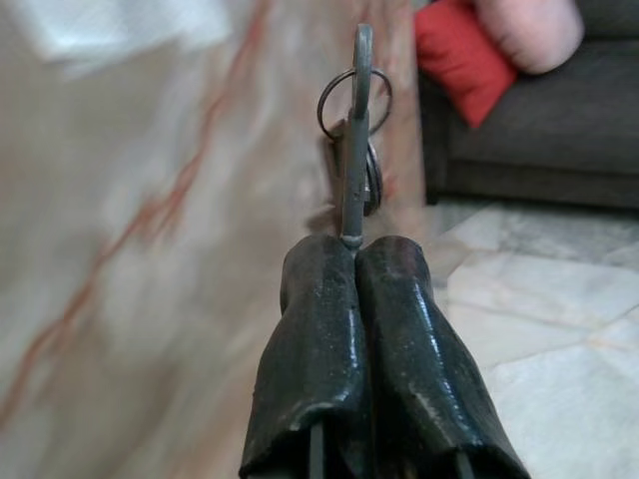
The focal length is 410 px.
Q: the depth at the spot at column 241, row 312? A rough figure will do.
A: 25 cm, roughly.
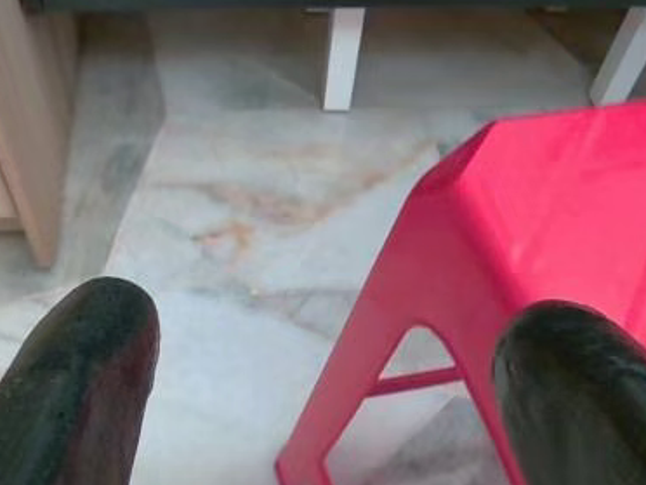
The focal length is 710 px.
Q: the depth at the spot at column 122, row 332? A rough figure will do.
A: 8 cm, roughly.
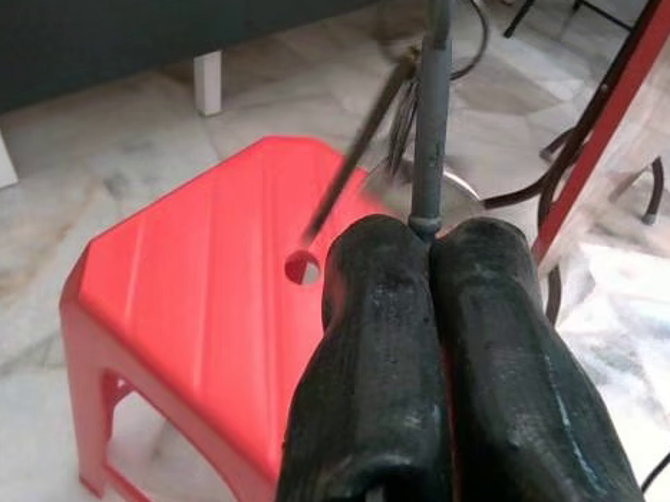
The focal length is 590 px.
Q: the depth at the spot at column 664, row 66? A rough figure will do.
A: 52 cm, roughly.
